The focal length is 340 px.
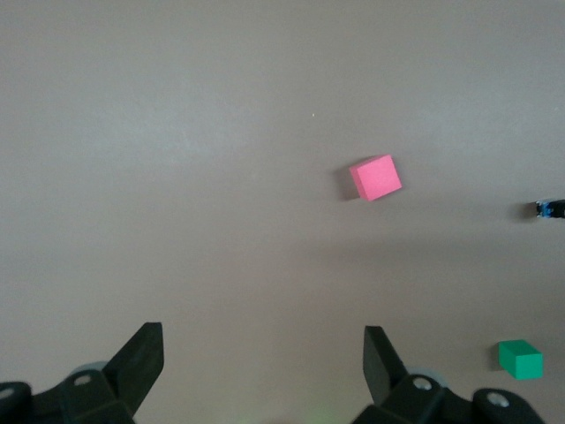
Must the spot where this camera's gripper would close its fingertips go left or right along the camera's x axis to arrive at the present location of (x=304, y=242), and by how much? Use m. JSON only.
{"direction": "right", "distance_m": 0.046}

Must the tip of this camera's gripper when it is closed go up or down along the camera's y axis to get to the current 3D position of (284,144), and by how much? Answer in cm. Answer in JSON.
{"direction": "up", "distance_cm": 18.9}

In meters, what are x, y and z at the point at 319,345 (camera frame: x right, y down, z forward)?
(0.067, 0.257, 0.674)

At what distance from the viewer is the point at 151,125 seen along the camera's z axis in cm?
60.1

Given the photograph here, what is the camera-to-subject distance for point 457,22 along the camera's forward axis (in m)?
0.58

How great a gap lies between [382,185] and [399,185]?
0.03 m

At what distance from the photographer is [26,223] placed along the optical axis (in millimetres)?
626

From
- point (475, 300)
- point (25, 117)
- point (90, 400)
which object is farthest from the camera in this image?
point (475, 300)

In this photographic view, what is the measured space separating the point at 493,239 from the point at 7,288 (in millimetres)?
927

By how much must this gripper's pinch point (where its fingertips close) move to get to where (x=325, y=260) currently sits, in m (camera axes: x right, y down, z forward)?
(0.086, 0.021, 0.482)

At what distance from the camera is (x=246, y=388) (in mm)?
688

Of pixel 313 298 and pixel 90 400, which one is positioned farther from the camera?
pixel 313 298

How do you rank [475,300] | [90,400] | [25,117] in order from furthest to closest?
[475,300], [25,117], [90,400]

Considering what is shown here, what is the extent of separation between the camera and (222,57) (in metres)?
0.59

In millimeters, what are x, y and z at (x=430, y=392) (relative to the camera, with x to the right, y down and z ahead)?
(43, 52, 100)

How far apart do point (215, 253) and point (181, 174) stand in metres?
0.16

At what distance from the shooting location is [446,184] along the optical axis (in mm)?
626

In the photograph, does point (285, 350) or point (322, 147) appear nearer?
point (322, 147)

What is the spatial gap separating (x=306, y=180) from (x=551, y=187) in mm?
456

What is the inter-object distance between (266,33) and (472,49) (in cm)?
35.9

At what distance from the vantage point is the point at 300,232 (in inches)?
25.08

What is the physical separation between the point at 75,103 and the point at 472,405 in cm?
69.6

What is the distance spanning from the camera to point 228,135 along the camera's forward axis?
1.989 ft

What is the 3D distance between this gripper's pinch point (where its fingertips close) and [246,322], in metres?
0.53

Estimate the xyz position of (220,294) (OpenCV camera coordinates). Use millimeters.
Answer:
(-124, 151, 655)

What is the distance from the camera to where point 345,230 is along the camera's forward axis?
63.7 centimetres

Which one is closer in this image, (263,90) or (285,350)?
(263,90)
